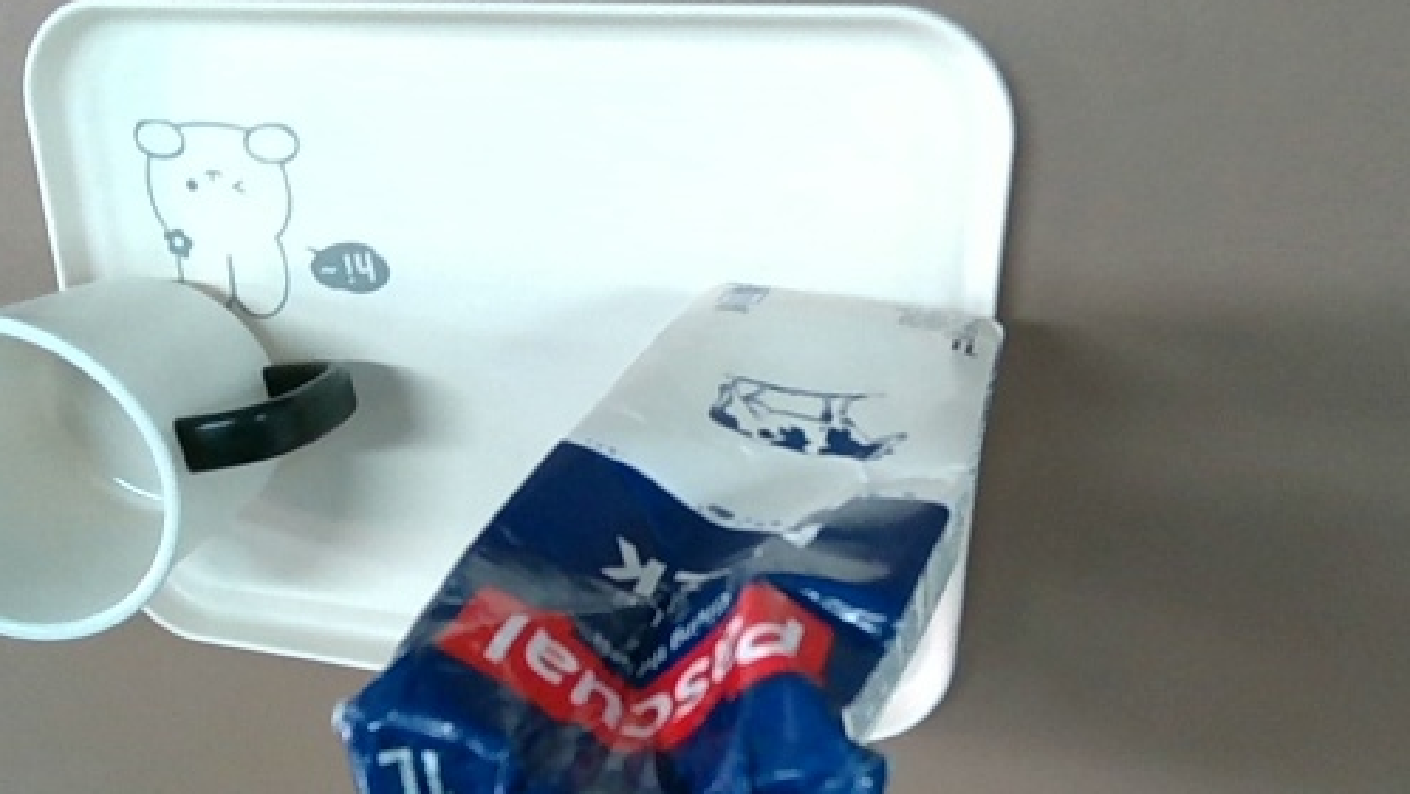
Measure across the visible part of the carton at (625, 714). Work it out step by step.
Actual span: about 5.1 cm
Edges: (395, 656), (883, 779)
Span in pixels = sqrt((883 - 395)^2 + (779 - 656)^2) = 503 px
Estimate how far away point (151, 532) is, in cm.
35.4
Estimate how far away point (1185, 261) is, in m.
0.30
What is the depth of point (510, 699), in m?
0.11
